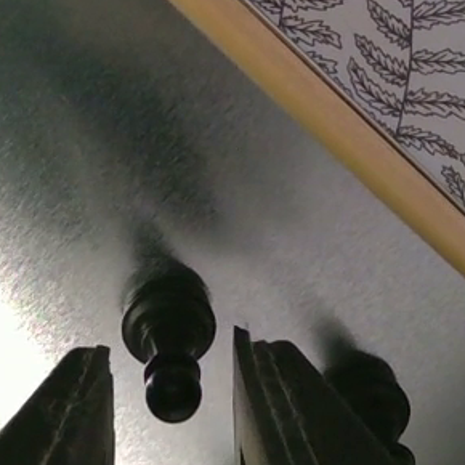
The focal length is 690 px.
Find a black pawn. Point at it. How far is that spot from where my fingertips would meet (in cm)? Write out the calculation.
Where the fingertips would meet: pixel (188, 384), depth ~ 9.5 cm
Black pawn: pixel (169, 316), depth ~ 11.1 cm
Ahead = object depth - fingertip depth = 11.1 - 9.5 = 1.6 cm
Right of the fingertips ~ -0.3 cm
Down from the fingertips ~ -0.5 cm
Total distance = sqrt(ahead**2 + right**2 + down**2) = sqrt(1.6**2 + (-0.3)**2 + (-0.5)**2) = 1.7 cm
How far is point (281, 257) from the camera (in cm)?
11.8
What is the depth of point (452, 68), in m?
0.11
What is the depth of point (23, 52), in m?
0.10
